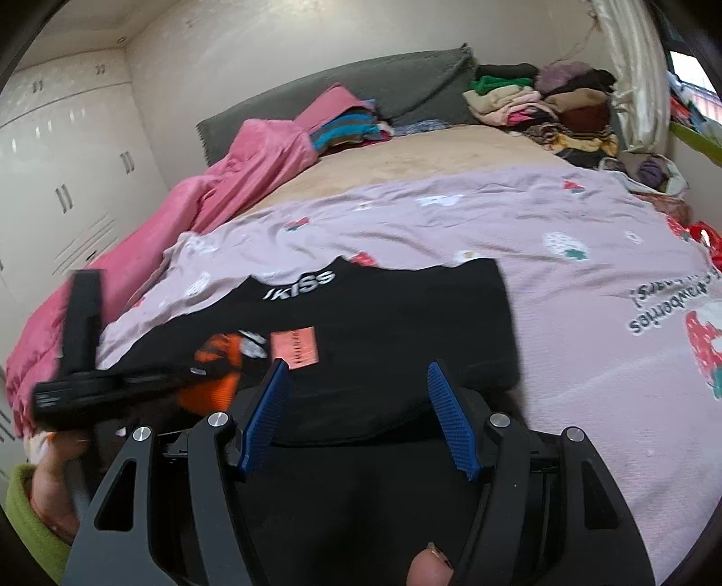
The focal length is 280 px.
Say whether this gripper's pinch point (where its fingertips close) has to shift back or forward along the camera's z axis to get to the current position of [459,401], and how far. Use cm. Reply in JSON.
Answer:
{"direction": "back", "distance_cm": 4.6}

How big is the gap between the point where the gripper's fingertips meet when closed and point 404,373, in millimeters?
85

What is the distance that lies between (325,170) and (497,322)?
1.072m

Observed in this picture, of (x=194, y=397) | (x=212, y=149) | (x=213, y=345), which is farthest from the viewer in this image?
(x=212, y=149)

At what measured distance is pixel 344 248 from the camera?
0.411 m

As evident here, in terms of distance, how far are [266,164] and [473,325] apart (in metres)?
1.097

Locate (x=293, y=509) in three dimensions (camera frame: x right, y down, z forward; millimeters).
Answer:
(-44, 143, 141)

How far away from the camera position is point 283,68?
1.548 m

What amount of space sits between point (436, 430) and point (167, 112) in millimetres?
3026

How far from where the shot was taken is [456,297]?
251 mm

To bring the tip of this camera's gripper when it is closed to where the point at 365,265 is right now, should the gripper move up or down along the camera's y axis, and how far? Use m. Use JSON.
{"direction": "up", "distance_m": 0.073}

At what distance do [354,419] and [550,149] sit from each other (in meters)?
1.572

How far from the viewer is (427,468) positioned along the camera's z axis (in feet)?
0.486

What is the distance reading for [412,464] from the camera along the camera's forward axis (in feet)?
0.500

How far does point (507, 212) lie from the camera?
38.7 centimetres

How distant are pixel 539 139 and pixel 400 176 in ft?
3.271

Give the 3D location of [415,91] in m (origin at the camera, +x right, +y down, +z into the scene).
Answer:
(0.381, -1.368, 1.458)

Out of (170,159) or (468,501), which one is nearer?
(468,501)

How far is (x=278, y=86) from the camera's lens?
5.368 feet

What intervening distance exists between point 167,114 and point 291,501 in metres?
3.007

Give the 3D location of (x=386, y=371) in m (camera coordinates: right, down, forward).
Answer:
(0.022, 0.059, 0.211)

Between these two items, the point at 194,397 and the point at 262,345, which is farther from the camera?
the point at 262,345

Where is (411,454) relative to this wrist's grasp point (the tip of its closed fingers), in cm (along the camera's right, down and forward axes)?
(3.4, 6.8, 2.9)

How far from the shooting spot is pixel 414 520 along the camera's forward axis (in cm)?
12.1

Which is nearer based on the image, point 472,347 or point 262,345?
point 472,347

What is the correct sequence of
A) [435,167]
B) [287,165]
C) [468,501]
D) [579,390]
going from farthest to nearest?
[287,165] → [435,167] → [579,390] → [468,501]

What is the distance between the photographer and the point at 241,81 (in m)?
1.603
